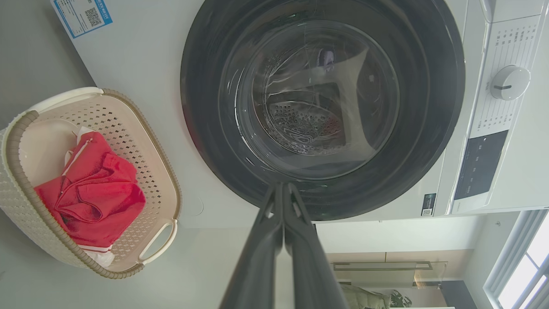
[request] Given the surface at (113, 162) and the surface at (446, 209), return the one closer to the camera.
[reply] surface at (113, 162)
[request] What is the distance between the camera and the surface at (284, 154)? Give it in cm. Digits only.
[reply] 44.0
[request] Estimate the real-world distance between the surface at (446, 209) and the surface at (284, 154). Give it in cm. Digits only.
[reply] 38.4
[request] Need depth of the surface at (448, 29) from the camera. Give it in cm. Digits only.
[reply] 27.4
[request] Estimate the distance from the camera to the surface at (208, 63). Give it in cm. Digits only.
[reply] 32.6
